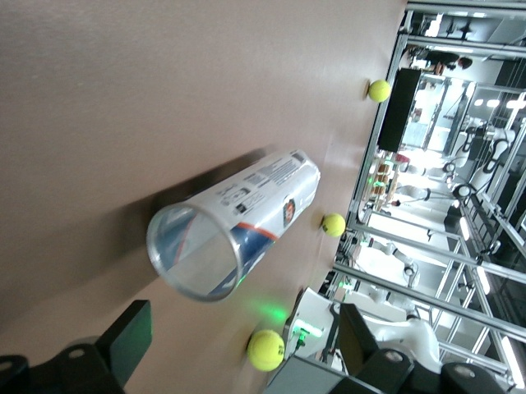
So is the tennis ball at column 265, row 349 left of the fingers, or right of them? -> The tennis ball at column 265, row 349? right.
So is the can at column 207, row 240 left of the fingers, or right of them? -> The can at column 207, row 240? left.
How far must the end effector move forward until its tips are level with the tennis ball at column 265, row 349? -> About 357 mm along the axis.
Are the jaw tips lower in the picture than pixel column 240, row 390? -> No.
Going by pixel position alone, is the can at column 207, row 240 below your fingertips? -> No.
